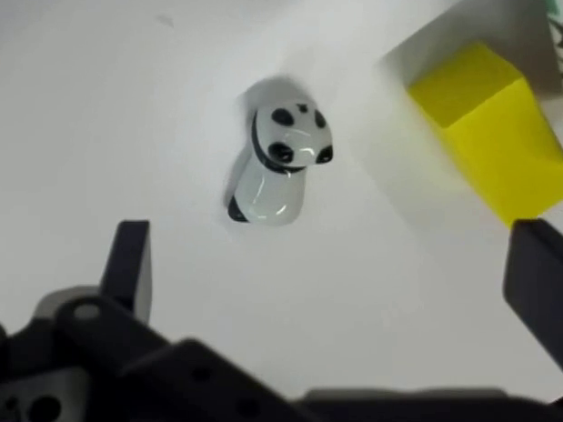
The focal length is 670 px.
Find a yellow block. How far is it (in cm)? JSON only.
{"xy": [476, 98], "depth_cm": 21.7}
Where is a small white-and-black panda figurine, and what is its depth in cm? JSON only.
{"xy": [289, 125], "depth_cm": 21.9}
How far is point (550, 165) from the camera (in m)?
0.234
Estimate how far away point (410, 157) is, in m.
0.258
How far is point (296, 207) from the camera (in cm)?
24.3
